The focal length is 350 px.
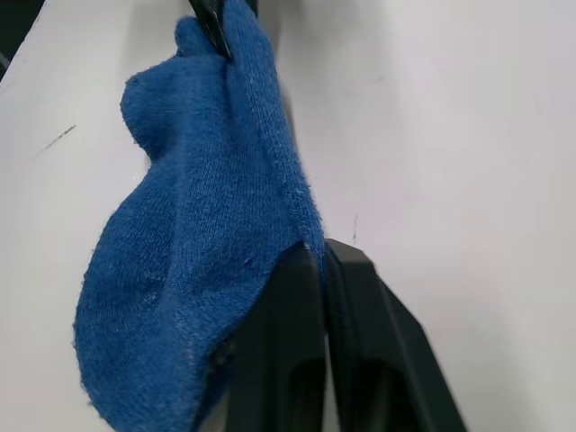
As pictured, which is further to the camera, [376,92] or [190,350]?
[376,92]

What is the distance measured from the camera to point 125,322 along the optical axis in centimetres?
9.5

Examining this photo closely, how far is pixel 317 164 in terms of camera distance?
13.1 centimetres

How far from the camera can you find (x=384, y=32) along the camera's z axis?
0.16 meters

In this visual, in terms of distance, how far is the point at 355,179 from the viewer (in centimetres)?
12.8

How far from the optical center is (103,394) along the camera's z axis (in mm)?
87

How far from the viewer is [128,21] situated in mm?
179

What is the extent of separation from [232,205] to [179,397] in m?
0.05

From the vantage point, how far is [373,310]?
6.7 centimetres

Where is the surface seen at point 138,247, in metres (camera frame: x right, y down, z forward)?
(-0.044, 0.009, 0.102)

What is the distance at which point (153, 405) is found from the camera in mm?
81

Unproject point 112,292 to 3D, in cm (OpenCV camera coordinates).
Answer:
(-4.9, 2.1, 9.7)

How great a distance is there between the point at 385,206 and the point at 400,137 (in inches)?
1.24

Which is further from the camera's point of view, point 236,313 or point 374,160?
point 374,160

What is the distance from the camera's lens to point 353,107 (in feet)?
0.47

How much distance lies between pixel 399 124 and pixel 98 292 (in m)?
0.12

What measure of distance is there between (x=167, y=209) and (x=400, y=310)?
2.89 inches

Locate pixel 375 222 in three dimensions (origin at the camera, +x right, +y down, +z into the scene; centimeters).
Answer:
(3.0, 0.2, 11.9)

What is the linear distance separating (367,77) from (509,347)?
0.11m

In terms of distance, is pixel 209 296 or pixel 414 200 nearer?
pixel 209 296

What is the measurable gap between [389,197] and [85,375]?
10.5 cm

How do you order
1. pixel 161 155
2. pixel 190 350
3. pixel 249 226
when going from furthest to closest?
pixel 161 155 → pixel 249 226 → pixel 190 350

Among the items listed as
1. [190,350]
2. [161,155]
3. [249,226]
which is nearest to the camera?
[190,350]
